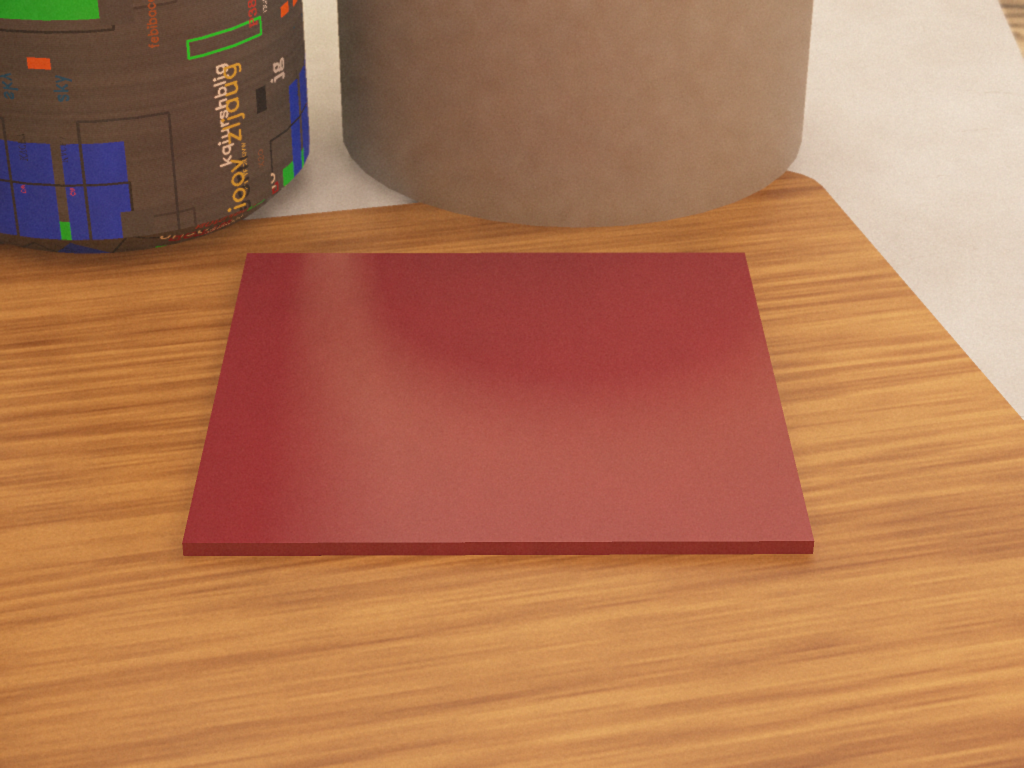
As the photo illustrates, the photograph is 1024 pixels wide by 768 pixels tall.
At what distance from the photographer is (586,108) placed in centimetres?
38.5

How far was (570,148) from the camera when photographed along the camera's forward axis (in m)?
0.389

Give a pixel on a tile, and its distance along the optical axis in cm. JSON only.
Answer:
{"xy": [496, 410], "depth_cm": 33.4}

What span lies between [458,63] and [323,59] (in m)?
0.097

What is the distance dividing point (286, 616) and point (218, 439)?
4.6 cm

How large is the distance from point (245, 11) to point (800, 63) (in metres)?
0.116

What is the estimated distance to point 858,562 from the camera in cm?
30.2

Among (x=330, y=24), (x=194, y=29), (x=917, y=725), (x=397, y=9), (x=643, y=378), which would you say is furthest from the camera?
(x=330, y=24)

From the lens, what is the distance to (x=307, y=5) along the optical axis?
0.507 m

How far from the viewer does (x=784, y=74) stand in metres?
0.406

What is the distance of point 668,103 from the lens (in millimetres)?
388

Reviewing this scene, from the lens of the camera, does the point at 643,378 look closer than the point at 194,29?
Yes

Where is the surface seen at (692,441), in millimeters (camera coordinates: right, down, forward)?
(29, 9, 326)

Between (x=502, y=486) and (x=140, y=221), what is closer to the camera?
(x=502, y=486)

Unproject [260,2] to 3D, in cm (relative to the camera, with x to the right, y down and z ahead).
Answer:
(-4.7, -7.2, 37.6)

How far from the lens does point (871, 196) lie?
0.413 meters

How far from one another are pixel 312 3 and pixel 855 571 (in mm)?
263

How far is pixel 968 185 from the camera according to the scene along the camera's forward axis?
0.417m
